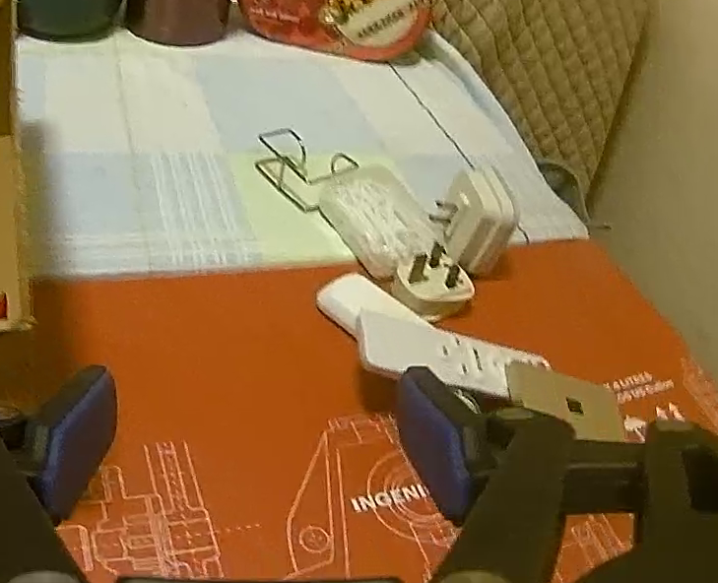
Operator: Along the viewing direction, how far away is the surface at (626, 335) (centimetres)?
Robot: 53.6 cm
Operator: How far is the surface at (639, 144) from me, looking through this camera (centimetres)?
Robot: 114.3 cm
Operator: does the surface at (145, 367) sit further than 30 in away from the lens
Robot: No
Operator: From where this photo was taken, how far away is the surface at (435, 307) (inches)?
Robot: 19.4 in
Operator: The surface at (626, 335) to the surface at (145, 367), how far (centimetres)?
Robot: 35.0 cm
